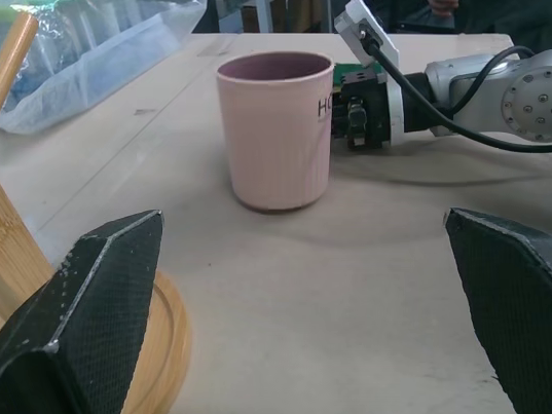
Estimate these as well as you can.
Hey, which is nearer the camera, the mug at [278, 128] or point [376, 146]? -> the mug at [278, 128]
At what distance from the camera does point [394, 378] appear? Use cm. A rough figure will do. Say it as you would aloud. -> twenty centimetres
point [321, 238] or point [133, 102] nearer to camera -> point [321, 238]
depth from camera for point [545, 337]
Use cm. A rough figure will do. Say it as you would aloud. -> seven centimetres
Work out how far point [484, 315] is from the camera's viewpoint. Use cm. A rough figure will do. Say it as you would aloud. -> eight centimetres
